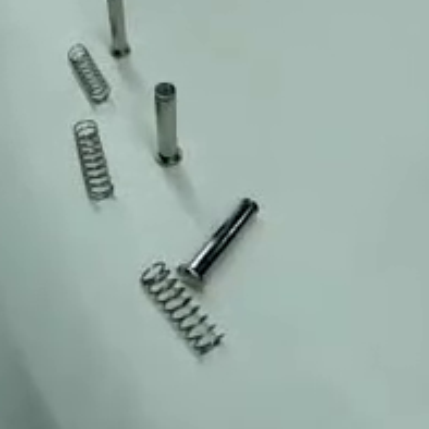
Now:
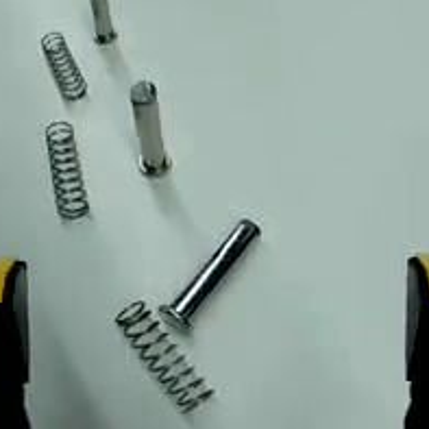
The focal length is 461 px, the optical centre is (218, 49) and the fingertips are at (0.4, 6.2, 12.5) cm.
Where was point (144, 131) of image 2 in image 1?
[162, 126]
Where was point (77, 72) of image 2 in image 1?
[101, 79]
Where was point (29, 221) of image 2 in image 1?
[60, 204]
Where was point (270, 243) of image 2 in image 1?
[265, 219]
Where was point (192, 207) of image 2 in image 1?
[201, 190]
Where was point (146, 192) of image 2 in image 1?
[162, 178]
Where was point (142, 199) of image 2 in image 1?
[159, 183]
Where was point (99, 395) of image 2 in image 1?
[122, 345]
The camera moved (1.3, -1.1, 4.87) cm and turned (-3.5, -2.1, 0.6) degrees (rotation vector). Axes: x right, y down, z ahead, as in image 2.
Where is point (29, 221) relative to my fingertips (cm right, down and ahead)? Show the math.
In image 1: (60, 204)
Lens distortion: too large to triangulate
Estimated depth ≈ 20.3 cm
Right of the camera ≈ -9.4 cm
Down from the camera ≈ 8.5 cm
From the fingertips = (right, down, depth) - fingertips = (-9.4, 8.5, 20.3) - (0.4, 6.2, 12.5) = (-9.8, 2.3, 7.8) cm
Between the fingers? no
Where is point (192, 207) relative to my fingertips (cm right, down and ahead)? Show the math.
In image 1: (201, 190)
Lens distortion: small
Without the rotation = (201, 190) rotated by (3.5, 2.1, -0.6) degrees = (219, 160)
Parallax in y = 160 - 207 = -47 px
Pixels from centre = 160 - 49 = 111 px
Depth = (focal length * move down - pixels from centre * move ahead) / parallax = (461 * (-1.1) - 111 * 4.87) / (-47) = (-507.1 - 540.57) / (-47) = -1047.67 / (-47) = 22.3 cm
Right of the camera ≈ -1.3 cm
Down from the camera ≈ 8.0 cm
From the fingertips = (right, down, depth) - fingertips = (-1.3, 8.0, 22.3) - (0.4, 6.2, 12.5) = (-1.7, 1.8, 9.8) cm
Between the fingers? no
